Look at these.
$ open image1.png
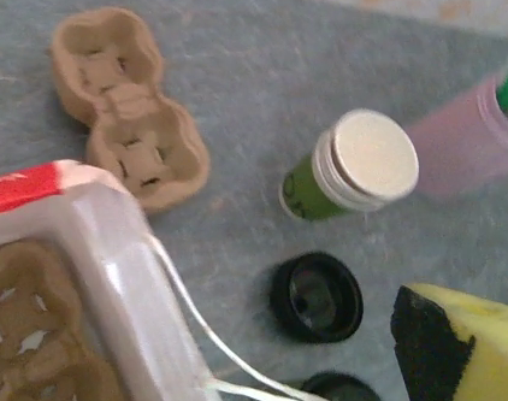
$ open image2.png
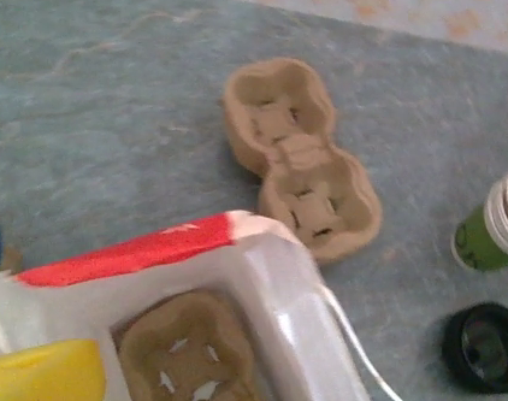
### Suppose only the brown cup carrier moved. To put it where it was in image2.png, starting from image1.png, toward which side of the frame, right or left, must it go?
right

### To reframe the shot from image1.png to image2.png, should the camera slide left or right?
left

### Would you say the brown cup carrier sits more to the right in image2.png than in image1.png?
yes

